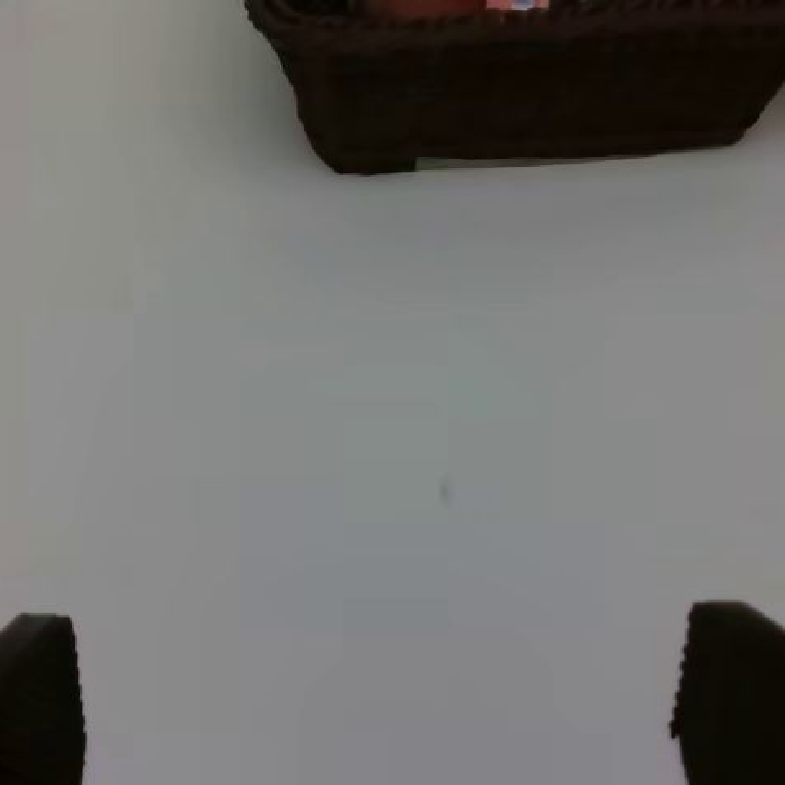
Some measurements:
Only counting the approach direction, the dark basket @ <524, 90> is forward of the fingertip plane by 16 inches.
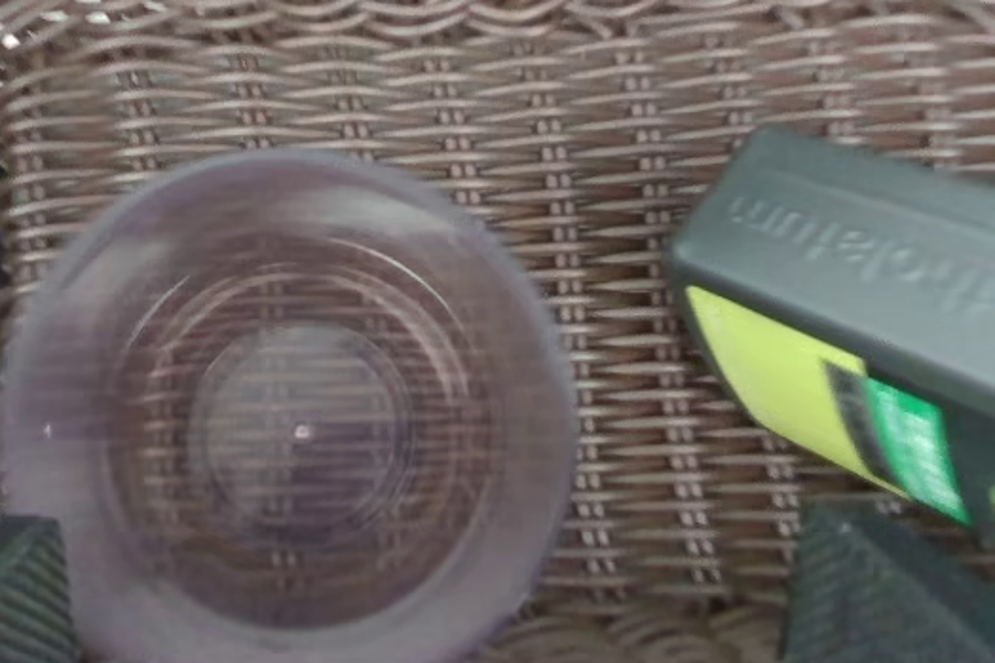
Only counting the approach direction, the dark green black-capped bottle @ <834, 327> is forward of the fingertip plane by 3 inches.
